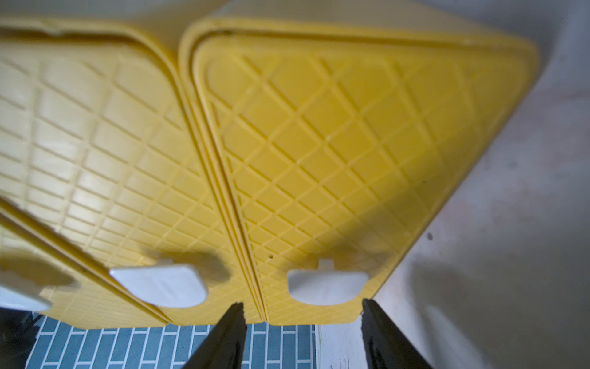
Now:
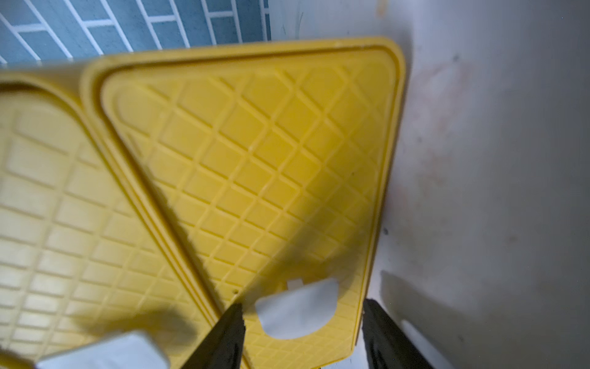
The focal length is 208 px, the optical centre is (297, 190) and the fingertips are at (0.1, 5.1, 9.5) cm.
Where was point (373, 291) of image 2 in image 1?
[395, 280]
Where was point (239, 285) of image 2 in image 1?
[276, 252]
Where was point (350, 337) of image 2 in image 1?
[358, 311]
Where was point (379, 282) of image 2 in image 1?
[407, 271]
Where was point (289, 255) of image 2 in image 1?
[330, 238]
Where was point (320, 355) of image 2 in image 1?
[327, 317]
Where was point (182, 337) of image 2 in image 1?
[218, 275]
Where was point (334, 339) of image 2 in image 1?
[343, 310]
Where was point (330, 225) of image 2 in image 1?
[378, 223]
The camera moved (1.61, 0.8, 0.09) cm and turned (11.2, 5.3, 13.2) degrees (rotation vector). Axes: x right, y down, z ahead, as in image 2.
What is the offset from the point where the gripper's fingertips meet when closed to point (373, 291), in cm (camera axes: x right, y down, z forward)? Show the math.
Match in image 1: (395, 280)
Lens distortion: small
Corrected for the turn = (395, 280) rotated by (-11.2, -5.3, -13.2) degrees = (404, 302)
Parallax in x = 404 - 373 = 31 px
Pixels from centre = 404 - 297 = 107 px
Depth = (focal length × move right - pixels from centre × move ahead) / parallax = (208 × 1.61 - 107 × 0.09) / 31 = (334.88 - 9.63) / 31 = 325.25 / 31 = 10.5 cm
Right of the camera ≈ 3.9 cm
Down from the camera ≈ 4.8 cm
Offset = (right, down, depth) - fingertips = (3.9, 4.8, 10.5) - (0.1, 5.1, 9.5) = (3.8, -0.3, 1.0) cm
Between the fingers? maybe
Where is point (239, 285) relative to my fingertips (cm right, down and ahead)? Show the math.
Match in image 1: (276, 252)
Lens distortion: small
Corrected for the turn = (276, 252) rotated by (-11.2, -5.3, -13.2) degrees = (275, 306)
Parallax in x = 275 - 239 = 36 px
Pixels from centre = 275 - 297 = -22 px
Depth = (focal length × move right - pixels from centre × move ahead) / parallax = (208 × 1.61 - (-22) × 0.09) / 36 = (334.88 - (-1.98)) / 36 = 336.86 / 36 = 9.4 cm
Right of the camera ≈ -2.6 cm
Down from the camera ≈ 4.0 cm
Offset = (right, down, depth) - fingertips = (-2.6, 4.0, 9.4) - (0.1, 5.1, 9.5) = (-2.7, -1.1, -0.1) cm
Between the fingers? maybe
